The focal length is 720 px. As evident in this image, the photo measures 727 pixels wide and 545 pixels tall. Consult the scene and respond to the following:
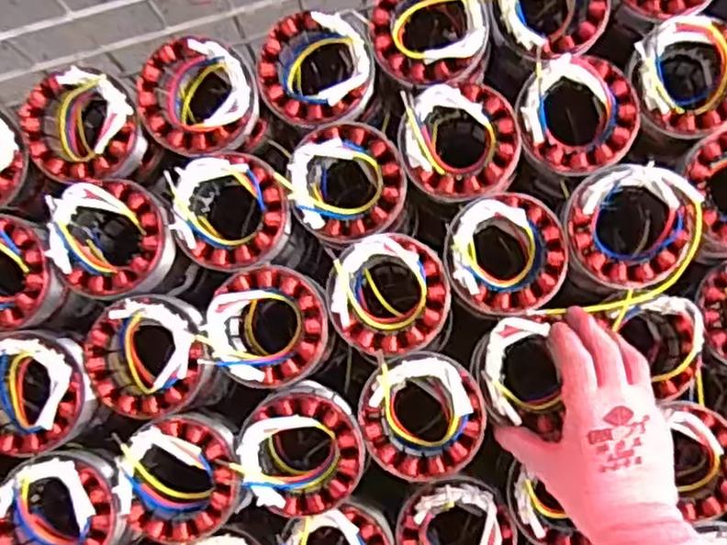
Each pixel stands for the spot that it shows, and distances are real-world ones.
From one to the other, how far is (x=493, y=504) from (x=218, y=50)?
0.383 m

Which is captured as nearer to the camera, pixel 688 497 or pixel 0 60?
pixel 688 497

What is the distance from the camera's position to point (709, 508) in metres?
0.529

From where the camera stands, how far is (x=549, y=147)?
0.528 meters

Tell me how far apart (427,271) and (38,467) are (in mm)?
299

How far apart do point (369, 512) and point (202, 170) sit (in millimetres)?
281

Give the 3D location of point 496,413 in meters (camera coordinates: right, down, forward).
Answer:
(0.093, 0.099, 0.506)

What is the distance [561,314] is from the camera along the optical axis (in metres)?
0.516

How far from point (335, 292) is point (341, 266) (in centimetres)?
2.0

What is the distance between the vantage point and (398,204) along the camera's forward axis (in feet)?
1.731

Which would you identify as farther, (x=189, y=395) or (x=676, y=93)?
(x=676, y=93)

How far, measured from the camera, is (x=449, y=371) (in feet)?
1.602

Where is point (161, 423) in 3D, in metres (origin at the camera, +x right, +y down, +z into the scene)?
(-0.142, 0.106, 0.503)

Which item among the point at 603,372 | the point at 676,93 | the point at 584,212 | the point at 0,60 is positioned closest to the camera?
the point at 603,372

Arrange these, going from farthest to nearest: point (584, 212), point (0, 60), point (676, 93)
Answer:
point (0, 60) > point (676, 93) > point (584, 212)

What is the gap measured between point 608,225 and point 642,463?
25.7cm

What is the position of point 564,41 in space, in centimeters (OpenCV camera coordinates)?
(15.0, -17.2, 53.7)

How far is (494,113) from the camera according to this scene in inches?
20.55

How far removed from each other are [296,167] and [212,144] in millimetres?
69

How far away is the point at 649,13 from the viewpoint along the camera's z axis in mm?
539

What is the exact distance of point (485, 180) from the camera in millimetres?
522

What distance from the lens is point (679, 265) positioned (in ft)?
1.668

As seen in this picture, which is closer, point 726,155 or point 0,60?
point 726,155
